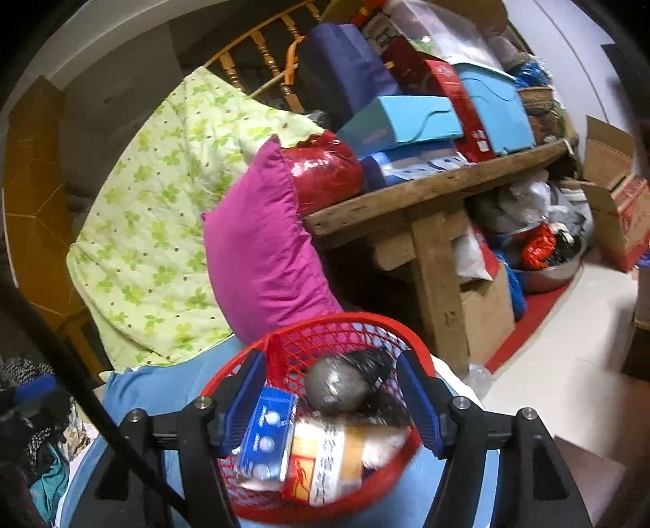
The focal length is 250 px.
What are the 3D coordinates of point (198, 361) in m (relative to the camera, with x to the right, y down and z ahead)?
(-0.431, 0.248, 0.719)

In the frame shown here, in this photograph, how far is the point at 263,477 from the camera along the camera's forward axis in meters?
0.136

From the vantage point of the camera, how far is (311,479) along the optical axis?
0.142m

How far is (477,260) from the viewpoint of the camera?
0.592 m

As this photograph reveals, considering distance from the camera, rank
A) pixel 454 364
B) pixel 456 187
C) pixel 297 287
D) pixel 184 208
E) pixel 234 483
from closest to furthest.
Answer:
pixel 234 483, pixel 297 287, pixel 456 187, pixel 454 364, pixel 184 208

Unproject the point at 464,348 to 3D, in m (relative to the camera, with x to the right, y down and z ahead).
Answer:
(0.356, 0.163, 0.574)

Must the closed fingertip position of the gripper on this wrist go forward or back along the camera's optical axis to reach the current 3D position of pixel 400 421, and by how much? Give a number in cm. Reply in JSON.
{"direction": "forward", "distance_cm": 3.7}

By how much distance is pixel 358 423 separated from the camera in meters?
0.168

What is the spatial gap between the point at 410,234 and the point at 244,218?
315 millimetres

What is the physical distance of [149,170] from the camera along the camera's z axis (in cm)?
89.9

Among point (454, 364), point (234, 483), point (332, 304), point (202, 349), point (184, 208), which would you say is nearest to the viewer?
point (234, 483)

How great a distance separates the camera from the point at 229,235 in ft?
1.222

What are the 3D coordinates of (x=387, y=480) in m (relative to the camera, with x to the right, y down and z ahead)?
(0.032, 0.107, 0.104)

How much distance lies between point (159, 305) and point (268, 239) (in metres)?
0.941

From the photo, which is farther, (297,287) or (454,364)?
(454,364)

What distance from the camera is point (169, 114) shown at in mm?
881

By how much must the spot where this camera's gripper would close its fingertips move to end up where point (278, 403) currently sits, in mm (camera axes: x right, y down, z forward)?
(-43, 59, 58)

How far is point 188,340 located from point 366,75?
1094 mm

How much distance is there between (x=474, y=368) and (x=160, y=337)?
115.2 centimetres

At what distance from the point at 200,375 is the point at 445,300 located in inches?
26.18

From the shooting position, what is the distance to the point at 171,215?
959 mm

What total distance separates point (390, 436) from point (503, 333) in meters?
0.804

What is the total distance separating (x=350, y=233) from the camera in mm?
422

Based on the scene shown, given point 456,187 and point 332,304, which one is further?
point 456,187

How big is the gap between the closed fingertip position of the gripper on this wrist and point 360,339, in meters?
0.157

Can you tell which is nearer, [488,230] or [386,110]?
[386,110]

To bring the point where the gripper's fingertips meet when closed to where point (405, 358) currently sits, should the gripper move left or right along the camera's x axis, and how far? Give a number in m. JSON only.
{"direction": "right", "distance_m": 0.035}
